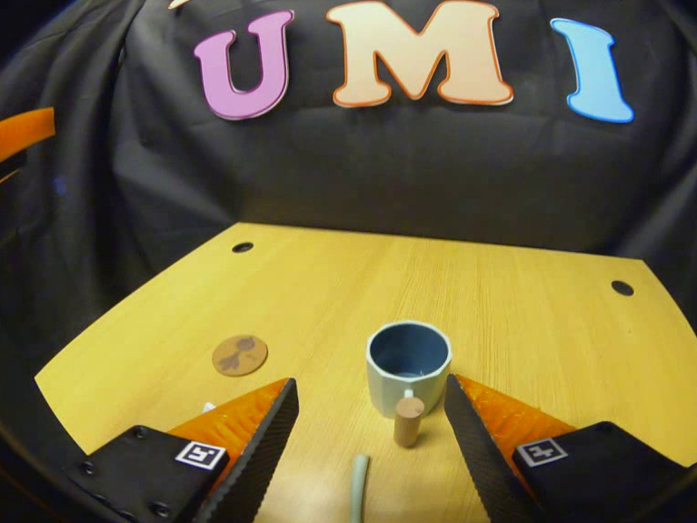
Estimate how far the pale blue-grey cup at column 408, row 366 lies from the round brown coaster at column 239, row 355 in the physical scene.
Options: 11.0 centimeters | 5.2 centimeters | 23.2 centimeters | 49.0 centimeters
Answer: 23.2 centimeters
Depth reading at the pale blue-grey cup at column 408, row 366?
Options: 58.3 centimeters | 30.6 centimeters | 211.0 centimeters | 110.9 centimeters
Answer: 30.6 centimeters
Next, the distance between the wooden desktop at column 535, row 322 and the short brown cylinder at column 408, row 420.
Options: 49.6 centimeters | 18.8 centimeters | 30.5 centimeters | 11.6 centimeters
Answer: 30.5 centimeters
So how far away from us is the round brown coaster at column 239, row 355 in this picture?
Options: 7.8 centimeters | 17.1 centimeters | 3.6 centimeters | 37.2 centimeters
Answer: 37.2 centimeters
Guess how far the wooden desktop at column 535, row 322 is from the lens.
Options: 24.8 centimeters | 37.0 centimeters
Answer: 37.0 centimeters
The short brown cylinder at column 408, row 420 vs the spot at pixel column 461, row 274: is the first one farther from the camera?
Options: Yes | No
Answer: No
